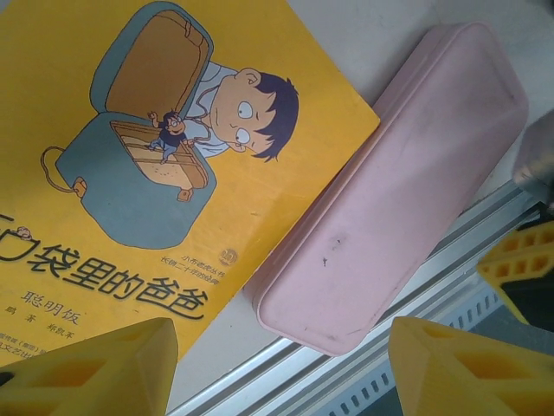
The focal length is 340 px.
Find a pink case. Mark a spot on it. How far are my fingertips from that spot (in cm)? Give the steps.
Where the fingertips would meet: at (283, 334), depth ≈ 9.4 cm
Pink case: at (451, 110), depth ≈ 18.3 cm
Forward = object depth - fingertip depth = 18.3 - 9.4 = 8.9 cm
Right of the fingertips ≈ 9.3 cm
Down from the fingertips ≈ -8.7 cm
Total distance = √(forward² + right² + down²) = √(8.9² + 9.3² + (-8.7)²) = 15.5 cm
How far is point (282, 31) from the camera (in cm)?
14.7
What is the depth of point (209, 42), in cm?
13.8
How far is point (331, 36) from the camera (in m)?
0.17
